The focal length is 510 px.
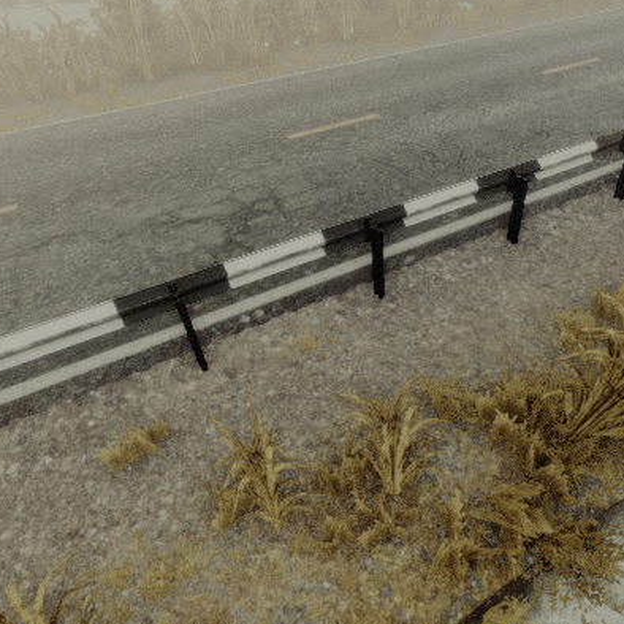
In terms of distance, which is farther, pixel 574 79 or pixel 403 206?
pixel 574 79

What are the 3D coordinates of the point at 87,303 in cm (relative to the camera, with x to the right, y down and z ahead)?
(-238, -9, 590)

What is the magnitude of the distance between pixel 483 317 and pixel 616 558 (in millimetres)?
2733

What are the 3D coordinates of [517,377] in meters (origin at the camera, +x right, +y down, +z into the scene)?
(1.86, 0.59, 4.35)

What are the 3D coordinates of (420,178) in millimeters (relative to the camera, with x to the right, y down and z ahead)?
(1631, -1966, 7323)

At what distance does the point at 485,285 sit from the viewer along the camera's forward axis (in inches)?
223

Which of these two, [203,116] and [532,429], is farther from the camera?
[203,116]

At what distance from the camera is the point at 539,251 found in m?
6.05

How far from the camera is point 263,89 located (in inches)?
434

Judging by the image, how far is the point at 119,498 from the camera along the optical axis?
167 inches

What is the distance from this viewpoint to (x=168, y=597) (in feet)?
11.8

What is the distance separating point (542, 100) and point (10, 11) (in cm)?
2283

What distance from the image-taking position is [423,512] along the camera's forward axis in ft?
12.1

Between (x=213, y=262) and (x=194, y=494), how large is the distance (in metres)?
2.93

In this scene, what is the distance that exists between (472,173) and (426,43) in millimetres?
8314

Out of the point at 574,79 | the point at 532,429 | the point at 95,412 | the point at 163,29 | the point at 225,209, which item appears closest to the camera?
the point at 532,429

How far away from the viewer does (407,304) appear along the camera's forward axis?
558 cm

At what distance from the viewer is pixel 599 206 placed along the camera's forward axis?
261 inches

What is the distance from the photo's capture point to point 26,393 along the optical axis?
5.06 m

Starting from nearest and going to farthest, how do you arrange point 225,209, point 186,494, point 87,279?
1. point 186,494
2. point 87,279
3. point 225,209

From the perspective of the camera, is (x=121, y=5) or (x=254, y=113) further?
(x=121, y=5)

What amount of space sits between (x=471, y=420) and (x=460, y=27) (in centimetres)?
1415

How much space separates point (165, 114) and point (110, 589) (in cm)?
879
